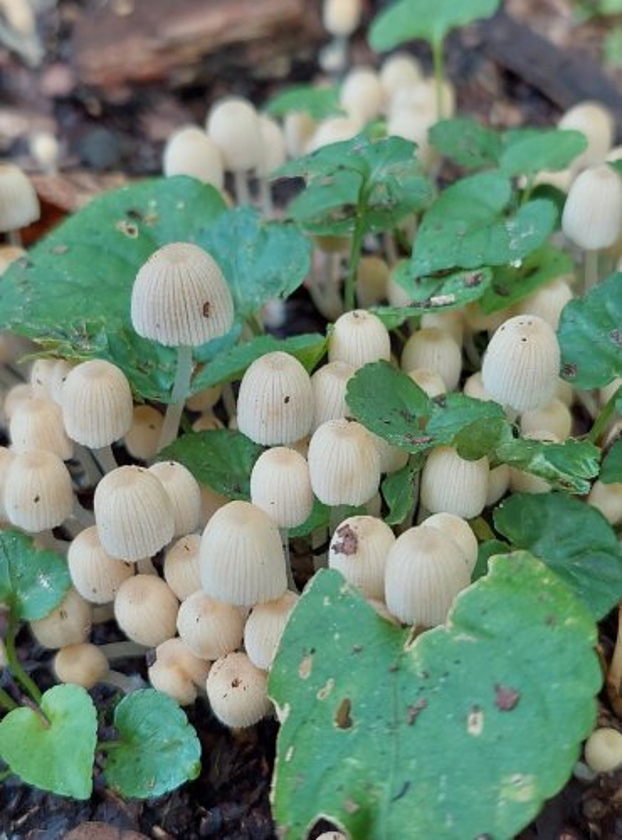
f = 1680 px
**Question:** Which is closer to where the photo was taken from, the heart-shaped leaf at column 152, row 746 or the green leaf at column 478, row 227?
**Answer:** heart-shaped leaf

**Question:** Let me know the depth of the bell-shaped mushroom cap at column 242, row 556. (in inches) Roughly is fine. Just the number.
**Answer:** 7

